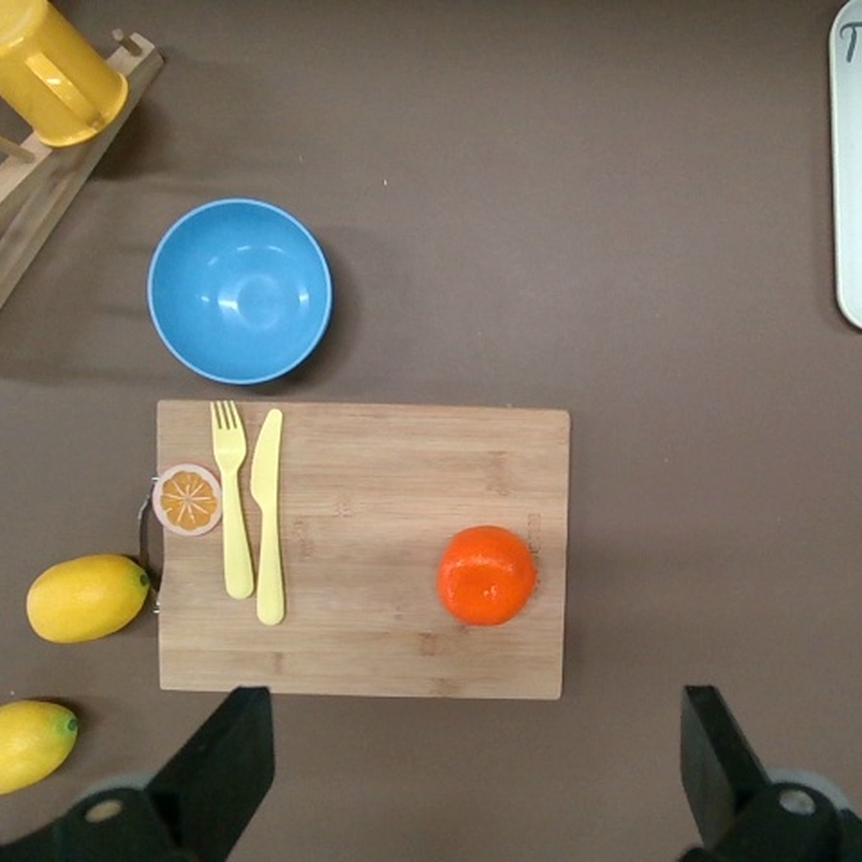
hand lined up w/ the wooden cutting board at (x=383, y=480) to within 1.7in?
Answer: Nope.
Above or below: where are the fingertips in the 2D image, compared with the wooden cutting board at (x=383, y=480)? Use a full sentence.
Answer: In the 2D image, the fingertips are below the wooden cutting board at (x=383, y=480).
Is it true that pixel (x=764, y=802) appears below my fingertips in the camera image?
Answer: Yep.
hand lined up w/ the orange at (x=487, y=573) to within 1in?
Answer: Nope.
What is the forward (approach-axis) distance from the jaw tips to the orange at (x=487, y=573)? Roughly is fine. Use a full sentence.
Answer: The along-axis distance from the fingertips to the orange at (x=487, y=573) works out to 13in.
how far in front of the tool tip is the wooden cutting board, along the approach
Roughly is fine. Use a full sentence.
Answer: Ignoring sideways offset, the wooden cutting board is ahead of the fingertips along the gripper's axis by 16in.
